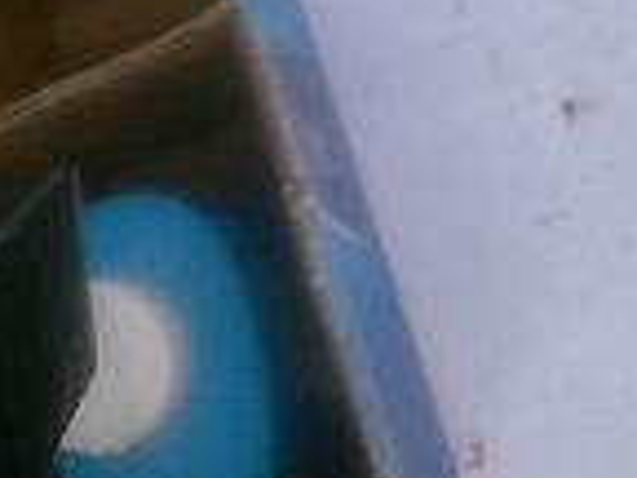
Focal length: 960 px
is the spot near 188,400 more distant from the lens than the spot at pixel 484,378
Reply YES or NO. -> NO
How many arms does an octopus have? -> Eight arms
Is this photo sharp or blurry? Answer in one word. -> Blurry
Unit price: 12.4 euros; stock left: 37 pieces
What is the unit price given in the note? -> The unit price is 12.4 euros.
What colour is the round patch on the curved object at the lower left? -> The round patch is white.
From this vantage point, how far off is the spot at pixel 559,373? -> about 35.7 centimeters
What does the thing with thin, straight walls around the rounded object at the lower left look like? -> An open box
